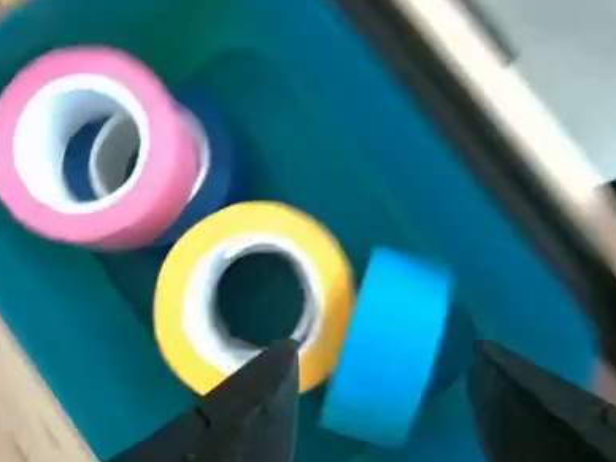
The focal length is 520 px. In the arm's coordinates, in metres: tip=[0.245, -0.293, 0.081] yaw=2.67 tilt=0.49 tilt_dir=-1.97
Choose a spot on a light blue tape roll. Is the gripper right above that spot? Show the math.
Light blue tape roll: pixel (383, 365)
Going straight down, the gripper lands at: (382, 353)
Offset right in the image ≈ 0.000 m
Offset up in the image ≈ -0.003 m
Image right, in the arm's axes = (cos(yaw), sin(yaw)) = (cos(2.67), sin(2.67)) = (-0.891, 0.454)
Image up, in the arm's axes = (-sin(yaw), cos(yaw)) = (-0.454, -0.891)
Move = offset right × image right + offset up × image up = 0.000 × (-0.891, 0.454) + (-0.003) × (-0.454, -0.891) = (0.001, 0.003) m
Goal = tip + move = (0.245, -0.293) + (0.001, 0.003) = (0.246, -0.290) m
Length of the move = √(0.001² + 0.003²) = 0.003 m
Lined up (within 0.02 m)? 0.003 < 0.02, so yes
